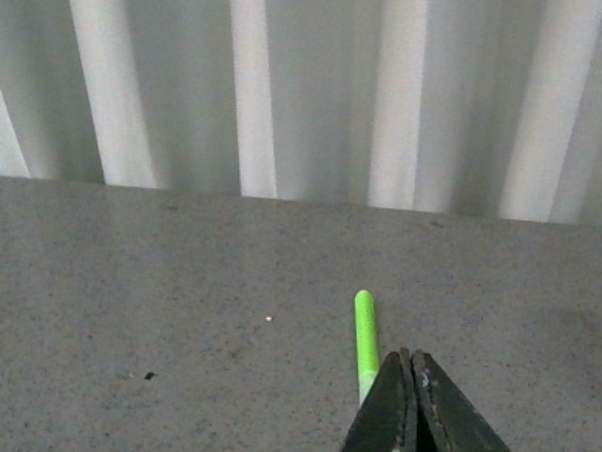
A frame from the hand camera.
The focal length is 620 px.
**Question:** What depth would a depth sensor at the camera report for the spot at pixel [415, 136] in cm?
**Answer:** 61.9

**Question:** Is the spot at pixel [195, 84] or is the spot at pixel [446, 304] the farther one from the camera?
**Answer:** spot at pixel [195, 84]

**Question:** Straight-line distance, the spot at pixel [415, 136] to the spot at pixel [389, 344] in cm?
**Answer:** 23.6

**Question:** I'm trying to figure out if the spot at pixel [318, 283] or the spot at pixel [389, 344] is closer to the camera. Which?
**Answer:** spot at pixel [389, 344]

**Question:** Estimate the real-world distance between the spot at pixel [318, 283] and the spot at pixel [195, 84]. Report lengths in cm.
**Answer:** 27.0

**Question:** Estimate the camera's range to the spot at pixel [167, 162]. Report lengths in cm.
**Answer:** 70.9

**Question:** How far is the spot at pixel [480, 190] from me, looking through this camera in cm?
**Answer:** 68.2

